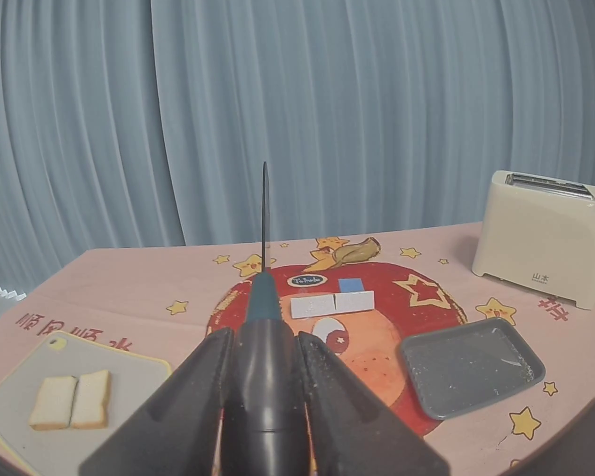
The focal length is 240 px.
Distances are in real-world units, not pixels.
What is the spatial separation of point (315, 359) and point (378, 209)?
1.08 meters

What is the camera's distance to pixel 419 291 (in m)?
0.37

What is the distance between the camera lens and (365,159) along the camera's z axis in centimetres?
97.1

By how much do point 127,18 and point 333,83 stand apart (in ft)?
3.15

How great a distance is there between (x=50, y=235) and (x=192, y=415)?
192.5 cm

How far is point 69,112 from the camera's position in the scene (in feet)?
2.75

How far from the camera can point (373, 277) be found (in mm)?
418

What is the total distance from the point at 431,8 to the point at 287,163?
93.5 centimetres

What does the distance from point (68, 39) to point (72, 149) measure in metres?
0.60

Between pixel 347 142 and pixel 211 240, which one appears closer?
pixel 347 142

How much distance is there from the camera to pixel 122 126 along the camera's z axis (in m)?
0.86

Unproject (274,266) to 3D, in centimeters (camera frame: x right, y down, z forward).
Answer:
(-4.4, 5.6, 47.4)

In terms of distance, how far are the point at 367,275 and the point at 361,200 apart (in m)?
0.68

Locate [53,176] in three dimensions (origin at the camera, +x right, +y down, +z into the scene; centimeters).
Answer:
(-140.9, -32.3, 97.1)

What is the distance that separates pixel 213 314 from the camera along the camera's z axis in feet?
1.17

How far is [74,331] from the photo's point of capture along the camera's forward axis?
29.3 centimetres

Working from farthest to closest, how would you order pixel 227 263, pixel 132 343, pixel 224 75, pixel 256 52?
pixel 224 75
pixel 256 52
pixel 227 263
pixel 132 343

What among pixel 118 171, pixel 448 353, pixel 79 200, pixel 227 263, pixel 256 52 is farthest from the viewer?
pixel 79 200

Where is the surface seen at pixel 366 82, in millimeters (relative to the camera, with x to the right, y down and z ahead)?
(288, -604, 839)

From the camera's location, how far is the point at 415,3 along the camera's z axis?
689 millimetres

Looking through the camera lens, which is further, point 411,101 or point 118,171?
point 118,171

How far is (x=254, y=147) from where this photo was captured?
969 millimetres

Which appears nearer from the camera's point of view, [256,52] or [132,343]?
[132,343]
